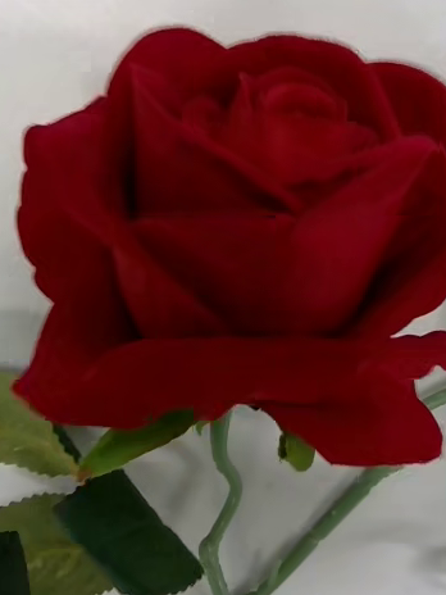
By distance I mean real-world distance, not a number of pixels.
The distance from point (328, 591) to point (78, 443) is 5.0 inches.
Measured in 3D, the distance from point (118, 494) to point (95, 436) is 1.0 inches.
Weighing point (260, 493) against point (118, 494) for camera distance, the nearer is point (118, 494).
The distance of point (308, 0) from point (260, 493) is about 5.8 inches.
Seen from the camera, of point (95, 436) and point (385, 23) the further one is point (95, 436).
